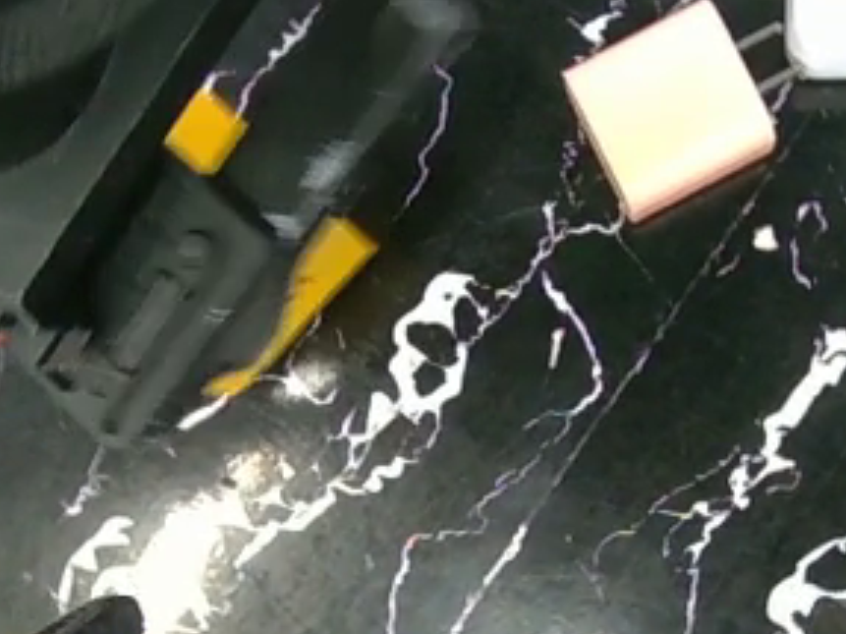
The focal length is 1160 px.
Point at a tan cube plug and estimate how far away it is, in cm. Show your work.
Location: (670, 110)
Edge pixels: (596, 147), (746, 72)
Size in the image = √((746 − 596)² + (147 − 72)²) = 168 px
True size ≈ 4.2 cm
Depth = focal length × true size ÷ size in the image = 1160 × 4.2 ÷ 168 = 29.0 cm
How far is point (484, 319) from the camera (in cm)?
33.2
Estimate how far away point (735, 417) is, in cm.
32.2
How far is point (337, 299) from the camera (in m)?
0.339
